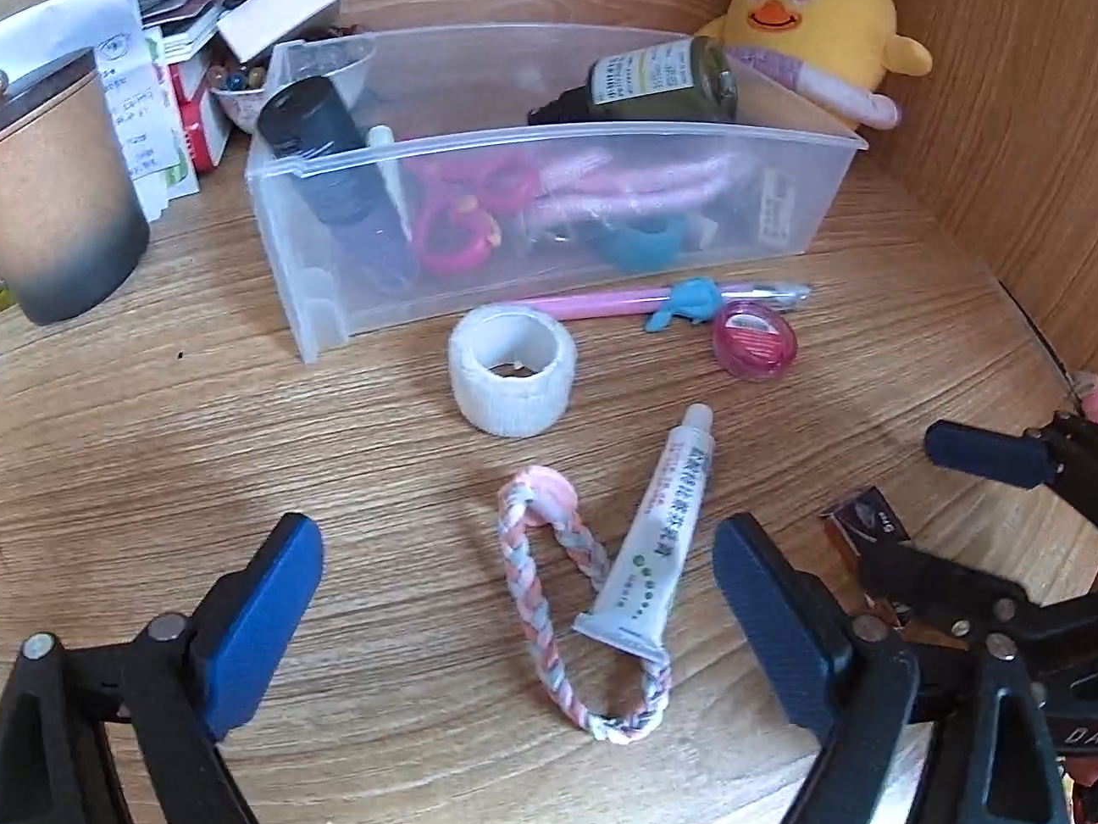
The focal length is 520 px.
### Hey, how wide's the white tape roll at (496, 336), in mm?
37 mm

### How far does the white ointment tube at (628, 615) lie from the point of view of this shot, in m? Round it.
Its depth is about 0.12 m.

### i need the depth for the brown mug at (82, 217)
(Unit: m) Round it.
I'd say 0.16 m.

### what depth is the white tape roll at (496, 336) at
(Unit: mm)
I'd say 170 mm.

